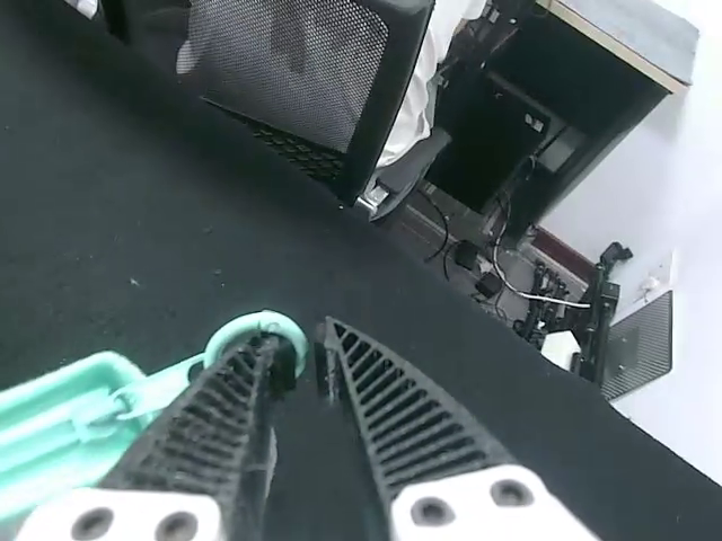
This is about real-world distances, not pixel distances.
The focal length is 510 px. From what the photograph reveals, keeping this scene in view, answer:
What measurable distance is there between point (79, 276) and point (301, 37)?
36.3 centimetres

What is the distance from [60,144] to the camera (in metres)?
0.414

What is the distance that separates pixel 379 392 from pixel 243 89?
598 mm

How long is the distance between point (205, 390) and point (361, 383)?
32mm

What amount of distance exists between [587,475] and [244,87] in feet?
1.793

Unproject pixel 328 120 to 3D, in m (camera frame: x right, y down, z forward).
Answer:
(-0.032, -0.179, 0.642)

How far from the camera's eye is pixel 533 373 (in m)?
0.448

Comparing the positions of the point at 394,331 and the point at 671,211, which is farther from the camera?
the point at 671,211

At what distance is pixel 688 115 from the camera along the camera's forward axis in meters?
1.214

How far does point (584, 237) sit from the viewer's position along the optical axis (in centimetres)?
153.1

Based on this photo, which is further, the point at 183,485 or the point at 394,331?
the point at 394,331

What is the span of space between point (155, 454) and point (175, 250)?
326mm

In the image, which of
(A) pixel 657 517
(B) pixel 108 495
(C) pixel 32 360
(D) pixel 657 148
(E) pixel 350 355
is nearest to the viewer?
(B) pixel 108 495

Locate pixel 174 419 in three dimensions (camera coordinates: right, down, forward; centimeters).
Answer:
(-3.3, 2.8, 9.3)

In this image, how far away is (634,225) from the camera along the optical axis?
1.403 meters

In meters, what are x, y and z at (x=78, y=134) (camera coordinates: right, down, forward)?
(-0.229, -0.106, 0.427)

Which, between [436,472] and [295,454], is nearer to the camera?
[436,472]

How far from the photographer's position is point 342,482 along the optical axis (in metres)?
0.329

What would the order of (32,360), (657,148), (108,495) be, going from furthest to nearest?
(657,148) → (32,360) → (108,495)

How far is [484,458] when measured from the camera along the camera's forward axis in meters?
0.087

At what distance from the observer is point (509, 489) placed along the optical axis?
0.080 metres

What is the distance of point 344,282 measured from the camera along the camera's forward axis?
0.433 m

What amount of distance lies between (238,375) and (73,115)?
0.418 meters
